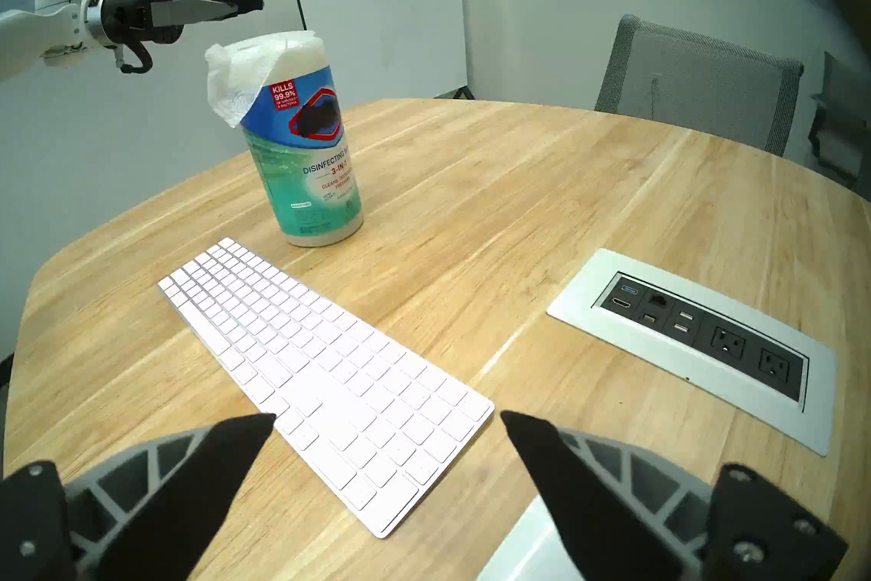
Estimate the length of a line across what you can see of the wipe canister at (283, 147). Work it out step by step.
Real size: about 21.8 cm
Edges: (259, 37), (306, 245)
Size in the image = sqrt((306 - 259)^2 + (245 - 37)^2) = 213 px
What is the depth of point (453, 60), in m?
2.310
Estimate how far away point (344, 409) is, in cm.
27.2
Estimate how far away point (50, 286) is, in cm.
52.6
